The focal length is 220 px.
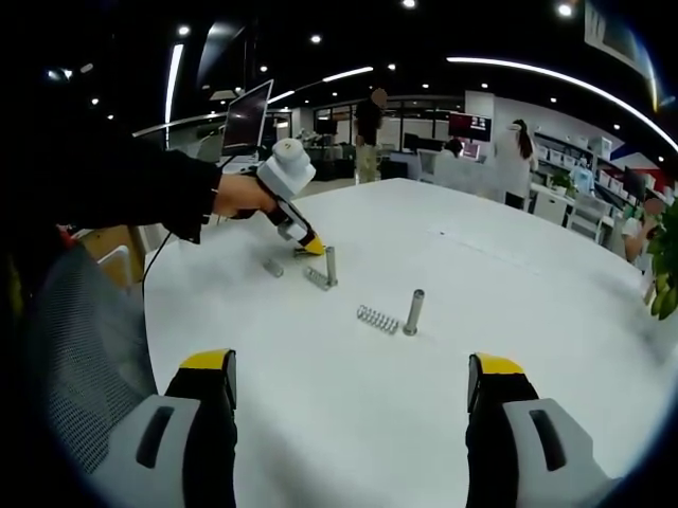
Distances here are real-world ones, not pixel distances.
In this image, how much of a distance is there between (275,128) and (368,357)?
254.30 inches

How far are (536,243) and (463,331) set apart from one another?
1.543 feet

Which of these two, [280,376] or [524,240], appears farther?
[524,240]

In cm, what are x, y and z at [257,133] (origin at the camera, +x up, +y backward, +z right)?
(32.9, -49.3, -23.9)

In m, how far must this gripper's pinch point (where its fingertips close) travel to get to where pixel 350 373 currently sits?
0.09

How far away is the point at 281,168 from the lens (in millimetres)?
277

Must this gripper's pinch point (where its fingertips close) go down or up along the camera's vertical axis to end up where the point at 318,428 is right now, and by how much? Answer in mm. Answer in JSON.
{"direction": "down", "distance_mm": 80}

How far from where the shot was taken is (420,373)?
195 mm

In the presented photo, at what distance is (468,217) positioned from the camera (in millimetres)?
618

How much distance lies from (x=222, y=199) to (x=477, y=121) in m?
3.42

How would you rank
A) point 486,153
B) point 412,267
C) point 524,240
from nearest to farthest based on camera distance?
point 412,267, point 524,240, point 486,153

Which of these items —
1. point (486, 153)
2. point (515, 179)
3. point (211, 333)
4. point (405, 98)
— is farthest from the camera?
point (405, 98)

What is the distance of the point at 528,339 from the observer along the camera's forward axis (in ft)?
0.69

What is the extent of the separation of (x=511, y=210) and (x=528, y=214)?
0.10 m

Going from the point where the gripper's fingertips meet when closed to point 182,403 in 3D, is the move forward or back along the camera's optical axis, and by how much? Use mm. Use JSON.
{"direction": "back", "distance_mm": 83}

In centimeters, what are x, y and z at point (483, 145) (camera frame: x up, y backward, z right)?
(162.1, -249.6, 193.3)

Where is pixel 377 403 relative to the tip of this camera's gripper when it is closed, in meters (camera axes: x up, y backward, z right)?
(-0.067, -0.043, 0.022)

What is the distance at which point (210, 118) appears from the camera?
4277 mm

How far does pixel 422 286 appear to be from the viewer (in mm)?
322

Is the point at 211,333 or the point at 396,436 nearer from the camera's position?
the point at 396,436

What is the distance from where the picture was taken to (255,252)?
1.352ft

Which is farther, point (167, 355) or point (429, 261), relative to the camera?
point (429, 261)

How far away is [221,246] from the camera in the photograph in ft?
1.44

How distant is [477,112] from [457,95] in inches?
28.02

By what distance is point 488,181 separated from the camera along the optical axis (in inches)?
41.73

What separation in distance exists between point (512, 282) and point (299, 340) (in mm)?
361

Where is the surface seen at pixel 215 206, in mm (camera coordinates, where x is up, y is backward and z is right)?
(72, -267, -184)
